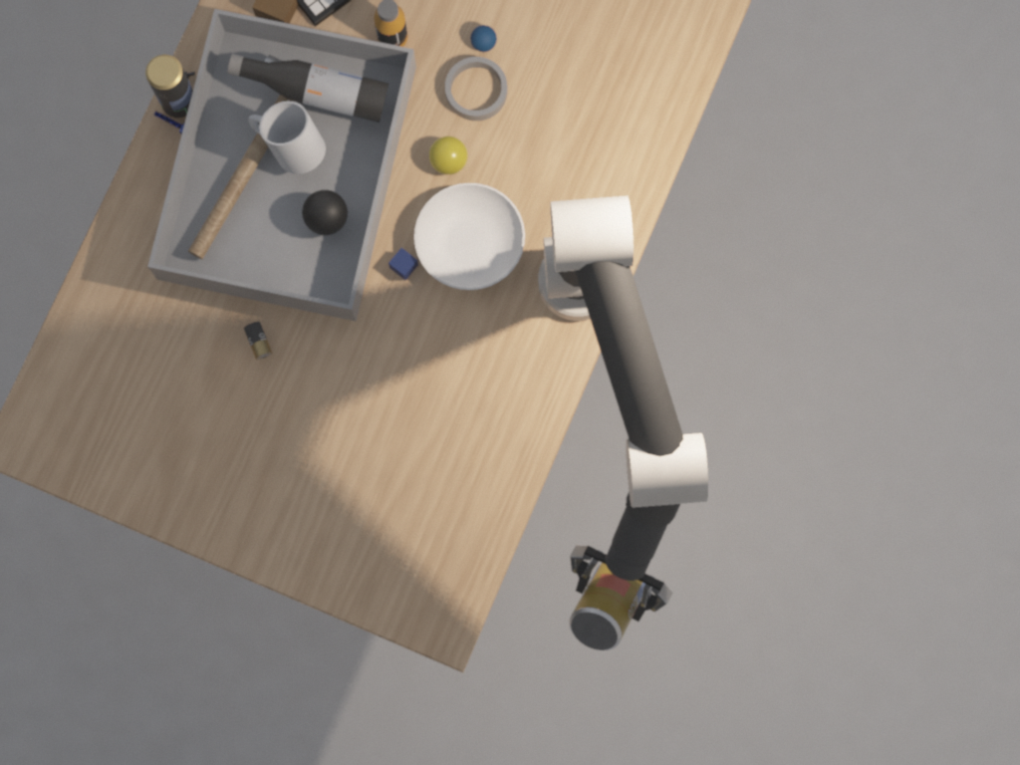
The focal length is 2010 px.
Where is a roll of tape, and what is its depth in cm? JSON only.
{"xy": [469, 65], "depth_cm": 299.4}
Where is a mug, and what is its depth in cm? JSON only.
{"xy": [291, 136], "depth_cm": 296.5}
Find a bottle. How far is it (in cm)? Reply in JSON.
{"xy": [316, 86], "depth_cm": 290.9}
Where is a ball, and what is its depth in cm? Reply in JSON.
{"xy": [483, 38], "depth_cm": 297.6}
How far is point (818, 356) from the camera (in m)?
3.827
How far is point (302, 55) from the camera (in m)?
3.010
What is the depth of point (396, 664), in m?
3.718
